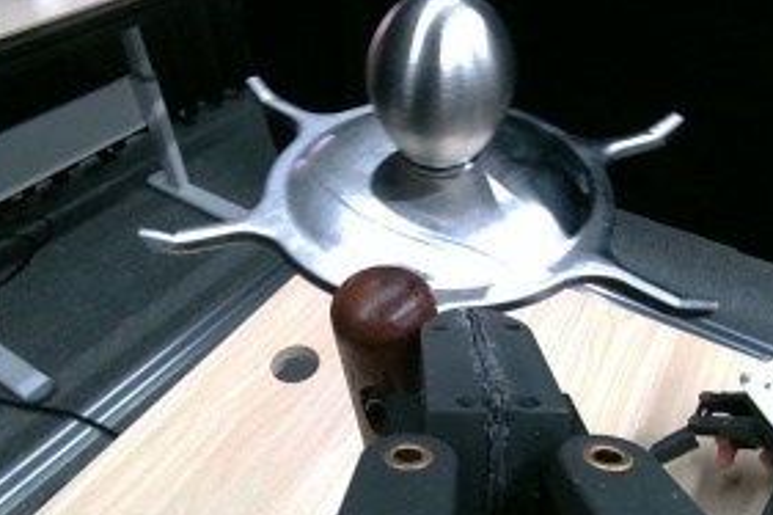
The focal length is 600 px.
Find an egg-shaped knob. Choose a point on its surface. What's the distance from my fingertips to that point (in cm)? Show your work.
Where the fingertips would meet: at (469, 362), depth ≈ 11.4 cm
Egg-shaped knob: at (441, 64), depth ≈ 13.5 cm
Forward = object depth - fingertip depth = 13.5 - 11.4 = 2.1 cm
Right of the fingertips ≈ -0.4 cm
Down from the fingertips ≈ -6.6 cm
Total distance = sqrt(forward^2 + right^2 + down^2) = sqrt(2.1^2 + (-0.4)^2 + (-6.6)^2) = 6.9 cm
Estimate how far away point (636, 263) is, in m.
1.70
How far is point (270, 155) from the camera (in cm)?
220.6
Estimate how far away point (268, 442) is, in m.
0.55
